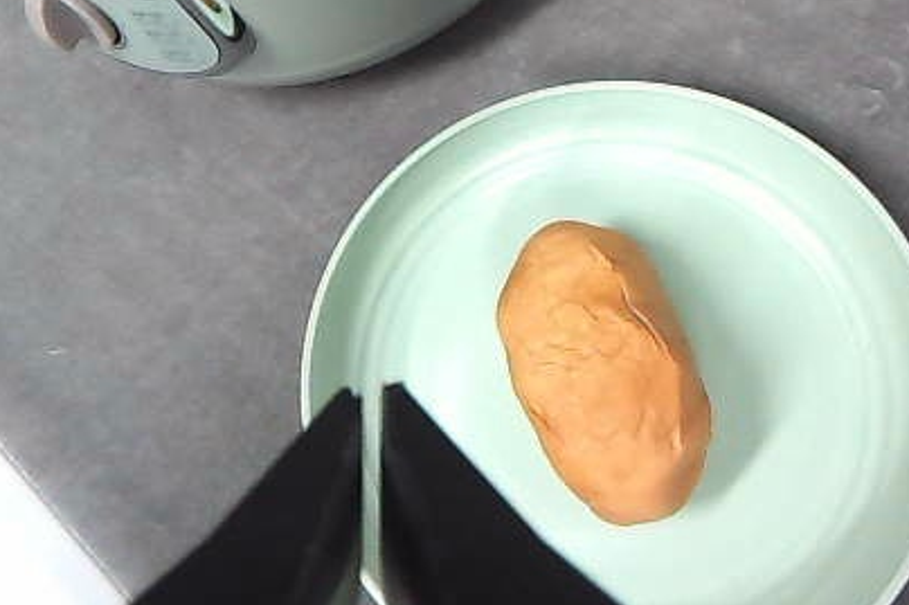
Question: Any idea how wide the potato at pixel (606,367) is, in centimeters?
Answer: Something like 5.3 centimeters.

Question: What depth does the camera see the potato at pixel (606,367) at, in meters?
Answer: It's about 0.298 meters away.

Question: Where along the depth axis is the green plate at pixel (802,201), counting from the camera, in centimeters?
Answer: That's 33.1 centimeters.

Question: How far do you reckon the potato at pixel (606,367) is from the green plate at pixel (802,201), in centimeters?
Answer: Best guess: 9.2 centimeters.

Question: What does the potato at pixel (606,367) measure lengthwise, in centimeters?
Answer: Maybe 9.2 centimeters.

